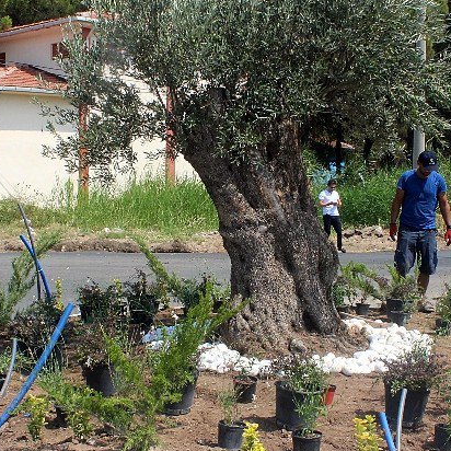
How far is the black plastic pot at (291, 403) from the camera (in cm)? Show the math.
Endpoints: (289, 383), (287, 430)
True span: about 27.6 cm
Span in pixels = sqrt((289 - 287)^2 + (430 - 383)^2) = 47 px
Focal length: about 860 px
Depth = focal length * true span / span in pixels = 860 * 27.6 / 47 = 505.0 cm
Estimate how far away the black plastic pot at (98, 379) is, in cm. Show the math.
Endpoints: (103, 362), (103, 396)
True span: about 22.7 cm
Span in pixels = 396 - 362 = 34 px
Depth = focal length * true span / span in pixels = 860 * 22.7 / 34 = 574.2 cm
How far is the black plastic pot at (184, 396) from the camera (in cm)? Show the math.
Endpoints: (199, 373), (163, 413)
True span: about 33.9 cm
Span in pixels = sqrt((199 - 163)^2 + (413 - 373)^2) = 54 px
Depth = focal length * true span / span in pixels = 860 * 33.9 / 54 = 539.9 cm
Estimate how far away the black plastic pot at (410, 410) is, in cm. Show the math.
Endpoints: (383, 400), (428, 399)
True span: about 27.3 cm
Span in pixels = sqrt((428 - 383)^2 + (400 - 399)^2) = 45 px
Depth = focal length * true span / span in pixels = 860 * 27.3 / 45 = 521.7 cm
